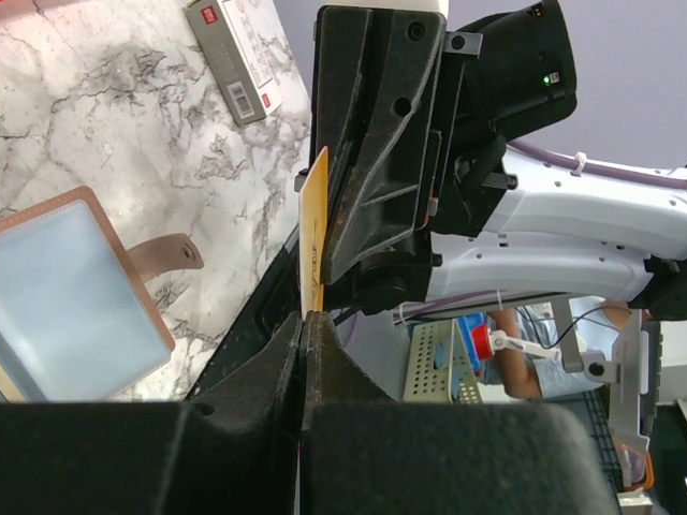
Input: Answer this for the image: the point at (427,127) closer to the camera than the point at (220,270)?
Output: yes
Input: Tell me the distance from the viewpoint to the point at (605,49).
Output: about 58 centimetres
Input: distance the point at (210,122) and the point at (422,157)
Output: about 26 centimetres
